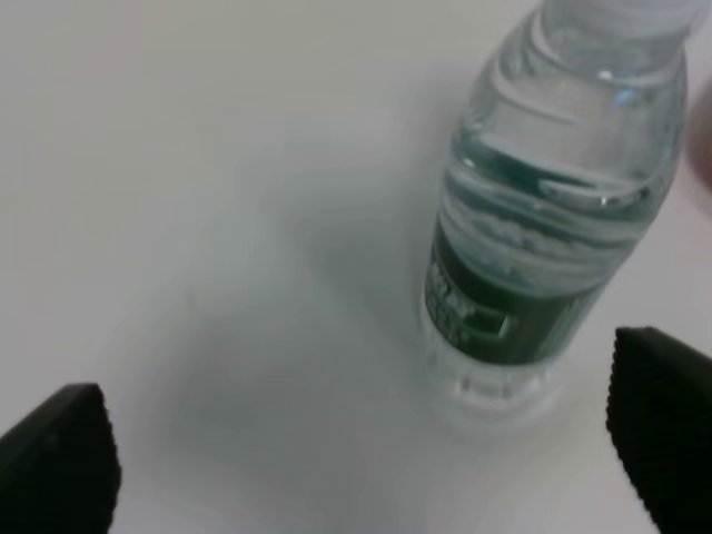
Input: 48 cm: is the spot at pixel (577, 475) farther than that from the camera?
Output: no
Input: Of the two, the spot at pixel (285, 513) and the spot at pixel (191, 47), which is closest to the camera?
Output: the spot at pixel (285, 513)
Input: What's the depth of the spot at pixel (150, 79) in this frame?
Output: about 34.6 cm
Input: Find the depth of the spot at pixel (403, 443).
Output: about 25.5 cm
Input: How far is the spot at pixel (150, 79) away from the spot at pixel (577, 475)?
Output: about 27.3 cm
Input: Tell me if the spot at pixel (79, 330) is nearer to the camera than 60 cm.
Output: yes
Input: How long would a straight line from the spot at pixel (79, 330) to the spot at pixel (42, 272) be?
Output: about 3.4 cm
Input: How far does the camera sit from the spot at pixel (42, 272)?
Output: about 28.6 cm
